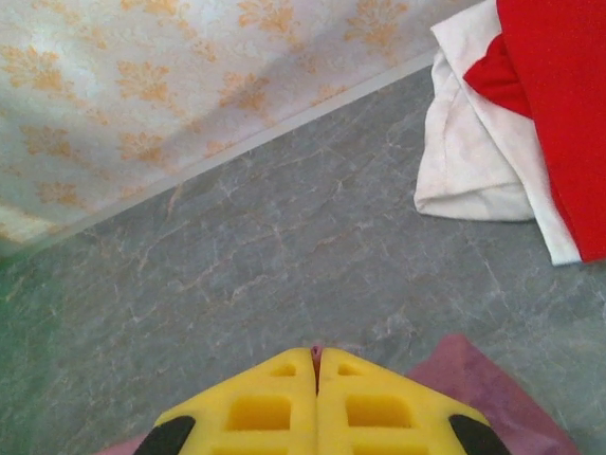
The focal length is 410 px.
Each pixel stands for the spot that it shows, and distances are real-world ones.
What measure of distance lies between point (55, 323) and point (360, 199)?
373 millimetres

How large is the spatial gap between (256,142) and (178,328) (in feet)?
0.670

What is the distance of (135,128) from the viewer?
17.44 inches

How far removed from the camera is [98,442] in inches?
14.33

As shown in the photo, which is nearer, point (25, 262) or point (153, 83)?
point (153, 83)

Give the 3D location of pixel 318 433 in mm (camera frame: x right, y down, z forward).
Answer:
(2, 30, 60)

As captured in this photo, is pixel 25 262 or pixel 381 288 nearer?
pixel 381 288

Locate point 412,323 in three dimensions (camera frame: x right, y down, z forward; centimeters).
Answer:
(7.2, 6.2, 26.9)

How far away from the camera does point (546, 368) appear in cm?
22.2

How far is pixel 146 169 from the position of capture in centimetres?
49.8

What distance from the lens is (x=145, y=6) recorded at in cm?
33.2

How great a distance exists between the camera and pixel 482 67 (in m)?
0.294

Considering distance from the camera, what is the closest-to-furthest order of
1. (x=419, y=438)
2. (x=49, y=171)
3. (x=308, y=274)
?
(x=419, y=438) → (x=308, y=274) → (x=49, y=171)

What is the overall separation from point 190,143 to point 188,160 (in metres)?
0.029

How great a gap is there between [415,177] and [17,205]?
500 mm

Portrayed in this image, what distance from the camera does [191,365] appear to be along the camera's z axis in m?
0.348

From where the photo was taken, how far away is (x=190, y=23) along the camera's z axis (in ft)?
1.140

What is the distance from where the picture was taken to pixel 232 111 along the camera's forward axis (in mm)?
433

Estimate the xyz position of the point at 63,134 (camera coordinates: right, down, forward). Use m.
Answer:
(-0.252, -0.098, 0.441)

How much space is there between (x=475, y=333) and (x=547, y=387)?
45mm

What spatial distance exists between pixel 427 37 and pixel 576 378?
30.4 cm

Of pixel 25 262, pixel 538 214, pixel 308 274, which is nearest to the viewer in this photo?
pixel 538 214

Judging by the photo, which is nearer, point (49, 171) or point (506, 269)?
point (506, 269)
